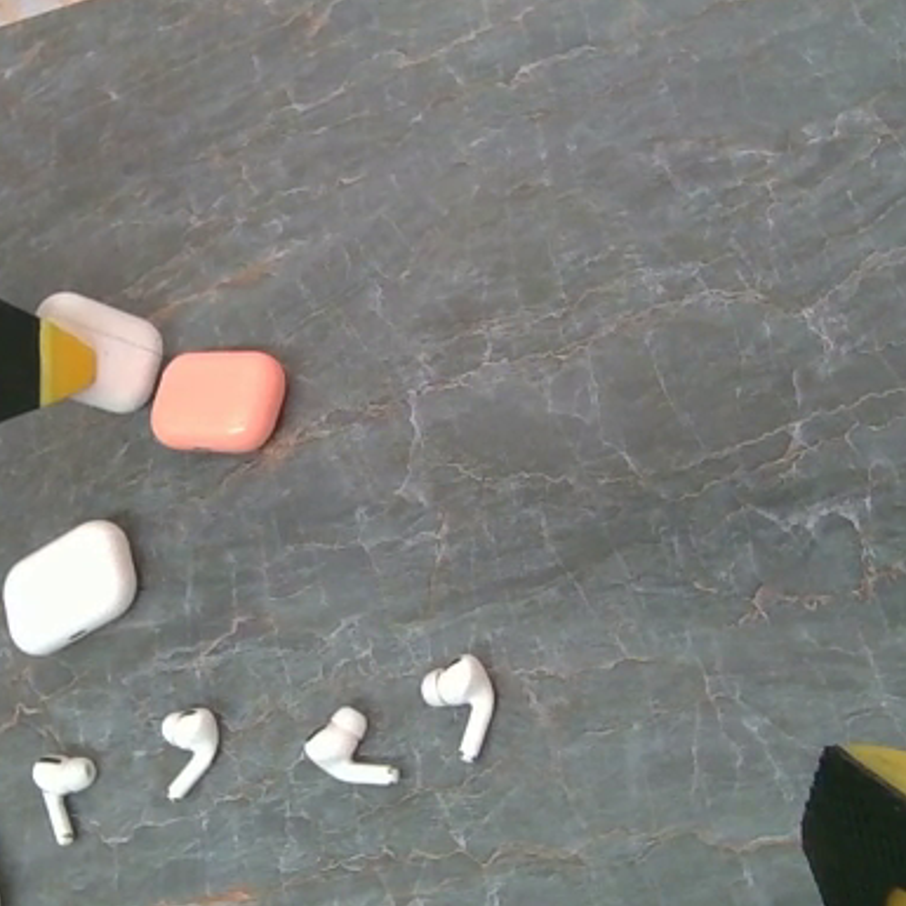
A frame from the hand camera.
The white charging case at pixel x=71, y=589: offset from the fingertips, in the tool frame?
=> Left 11.4 cm, then down 14.5 cm, then forward 24.1 cm
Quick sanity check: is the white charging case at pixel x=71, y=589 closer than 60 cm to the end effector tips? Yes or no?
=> Yes
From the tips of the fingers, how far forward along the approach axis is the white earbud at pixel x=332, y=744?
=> About 16.3 cm
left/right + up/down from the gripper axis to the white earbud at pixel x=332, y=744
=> Left 0.6 cm, then down 15.2 cm
